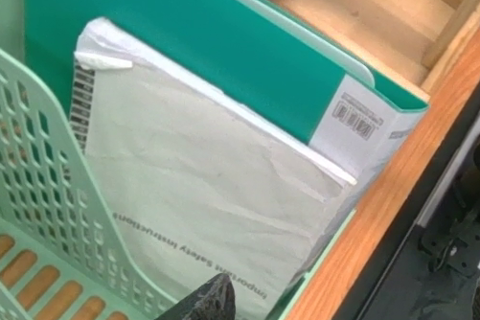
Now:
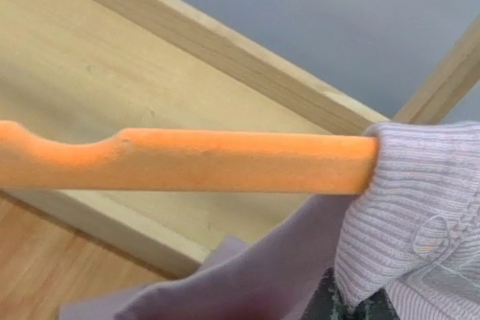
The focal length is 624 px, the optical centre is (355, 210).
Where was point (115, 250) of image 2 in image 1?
hidden
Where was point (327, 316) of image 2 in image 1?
on the gripper
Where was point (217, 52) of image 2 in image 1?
out of view
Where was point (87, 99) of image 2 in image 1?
out of view
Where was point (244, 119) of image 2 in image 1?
out of view
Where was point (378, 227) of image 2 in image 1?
out of view
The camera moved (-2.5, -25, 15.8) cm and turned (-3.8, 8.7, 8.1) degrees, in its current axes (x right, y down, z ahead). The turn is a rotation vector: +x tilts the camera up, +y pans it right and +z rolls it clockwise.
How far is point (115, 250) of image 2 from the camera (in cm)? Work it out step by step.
Match in image 1: hidden, so can't triangulate
Estimated depth ≈ 53.2 cm
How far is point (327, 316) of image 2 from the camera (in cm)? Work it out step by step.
Match in image 1: it moves with the camera, so can't triangulate
Estimated depth ≈ 11.4 cm
